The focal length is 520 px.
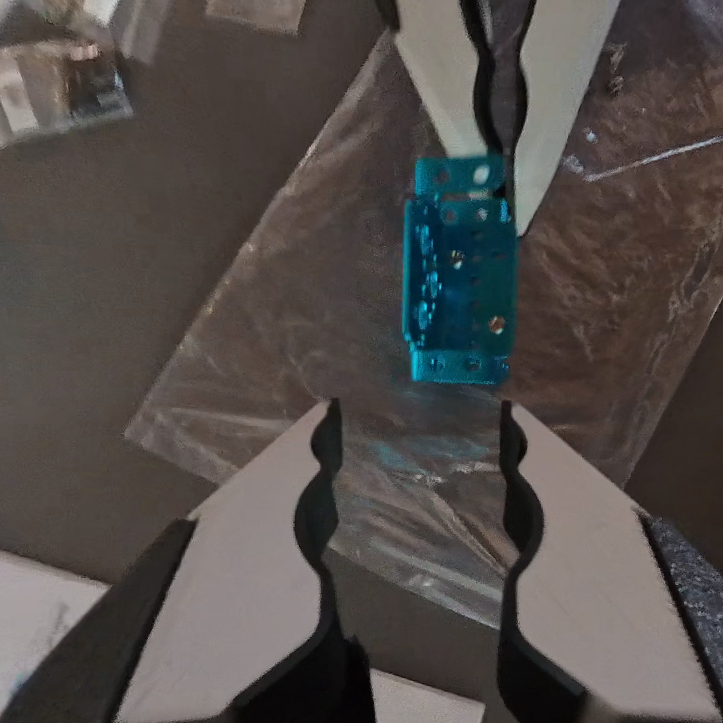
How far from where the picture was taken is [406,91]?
9.36 inches

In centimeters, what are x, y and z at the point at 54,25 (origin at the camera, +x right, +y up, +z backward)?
(-12.2, 13.2, -26.1)

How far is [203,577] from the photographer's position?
0.079 meters

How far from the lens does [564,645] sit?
61mm

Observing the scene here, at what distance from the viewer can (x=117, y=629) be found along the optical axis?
71mm

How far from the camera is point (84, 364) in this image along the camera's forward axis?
217mm

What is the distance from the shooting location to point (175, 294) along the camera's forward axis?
0.728 feet

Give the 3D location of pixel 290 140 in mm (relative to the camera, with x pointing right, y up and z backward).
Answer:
(-26, 86, -236)

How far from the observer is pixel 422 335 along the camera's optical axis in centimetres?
17.1

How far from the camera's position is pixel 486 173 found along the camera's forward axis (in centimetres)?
16.2

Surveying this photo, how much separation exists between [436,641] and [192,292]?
16.4cm

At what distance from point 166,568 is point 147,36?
0.794 feet

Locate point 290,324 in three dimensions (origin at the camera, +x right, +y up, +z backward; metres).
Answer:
(-0.026, 0.012, -0.214)

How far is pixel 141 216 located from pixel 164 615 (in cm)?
19.3

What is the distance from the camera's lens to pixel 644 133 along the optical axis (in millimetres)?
222
